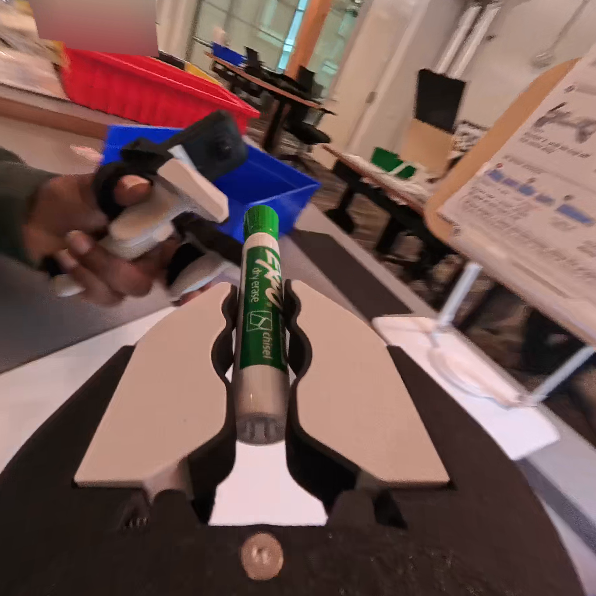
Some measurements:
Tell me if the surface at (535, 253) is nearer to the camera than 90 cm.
yes
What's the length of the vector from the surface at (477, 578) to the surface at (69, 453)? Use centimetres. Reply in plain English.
That's roughly 6.9 cm.
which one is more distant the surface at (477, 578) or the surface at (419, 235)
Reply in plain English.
Looks like the surface at (419, 235).
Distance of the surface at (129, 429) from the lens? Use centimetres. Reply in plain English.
That's 6.8 cm.
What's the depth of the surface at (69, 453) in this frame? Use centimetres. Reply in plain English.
Close to 6.2 cm.
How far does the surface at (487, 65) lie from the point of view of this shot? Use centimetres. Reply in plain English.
About 459.4 cm.
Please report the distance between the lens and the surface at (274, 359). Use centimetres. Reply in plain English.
Looks like 11.0 cm.
